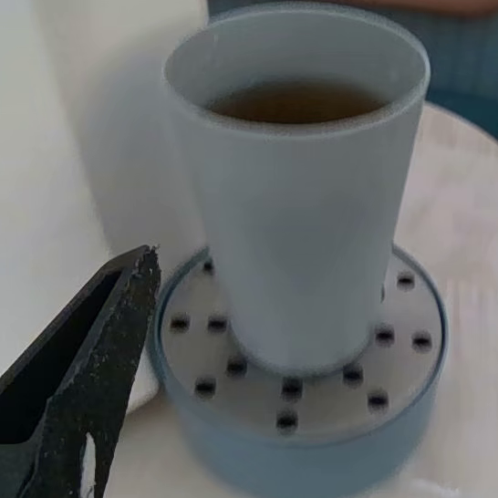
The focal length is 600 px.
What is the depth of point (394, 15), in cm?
109.6
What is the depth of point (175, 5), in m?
0.204
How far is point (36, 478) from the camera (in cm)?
7.4
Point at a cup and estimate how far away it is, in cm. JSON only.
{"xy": [298, 183], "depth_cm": 16.1}
